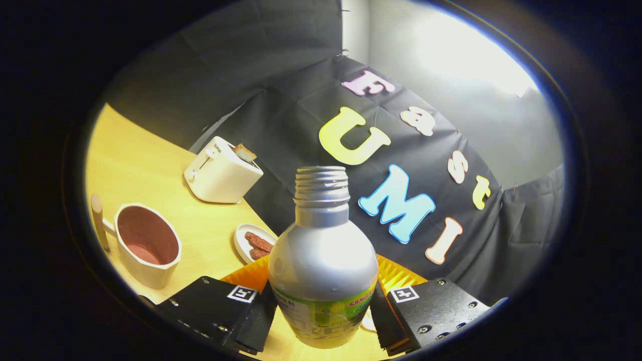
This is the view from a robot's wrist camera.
<question>Could you estimate how far the white toaster at x=221, y=173 is from the camera?</question>
<answer>34.2 cm</answer>
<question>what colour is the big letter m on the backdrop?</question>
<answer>the letter m is blue with a pale edge.</answer>
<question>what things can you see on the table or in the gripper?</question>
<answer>a bottle, a toaster, a cup and a plate of food</answer>
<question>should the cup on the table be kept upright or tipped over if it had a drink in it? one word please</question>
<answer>upright</answer>
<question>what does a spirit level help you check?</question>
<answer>it helps you check whether a surface is perfectly horizontal or vertical.</answer>
